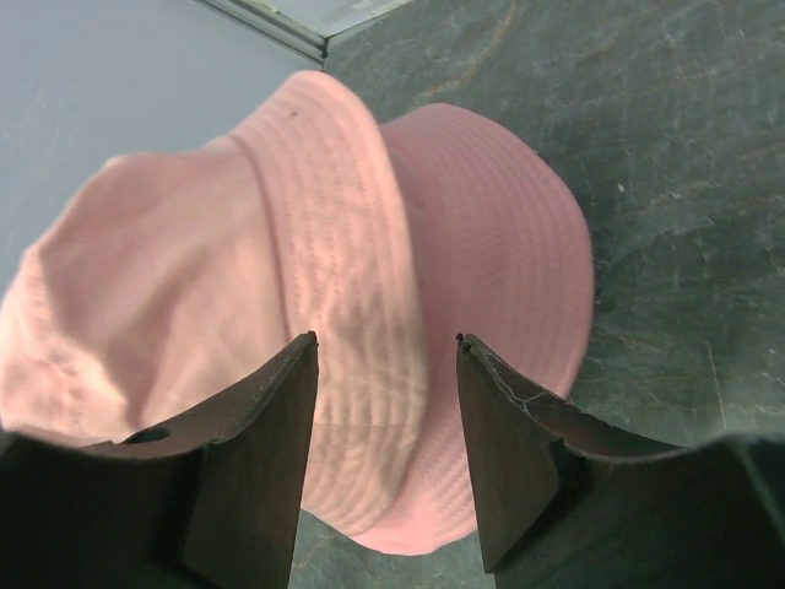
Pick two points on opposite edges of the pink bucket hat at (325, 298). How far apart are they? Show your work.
Real size ≈ 20.2 cm
Opposite edges: (64, 213), (573, 379)
Size in the image = √((573 − 64)² + (379 − 213)²) = 535 px
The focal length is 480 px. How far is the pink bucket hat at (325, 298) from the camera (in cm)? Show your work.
Depth = focal length × real size ÷ size in the image = 480 × 20.2 ÷ 535 = 18.1 cm
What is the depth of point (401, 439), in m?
0.187
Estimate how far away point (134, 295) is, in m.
0.157
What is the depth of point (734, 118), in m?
0.261
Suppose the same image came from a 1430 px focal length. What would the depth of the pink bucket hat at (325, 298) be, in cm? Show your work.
Depth = focal length × real size ÷ size in the image = 1430 × 20.2 ÷ 535 = 54.0 cm
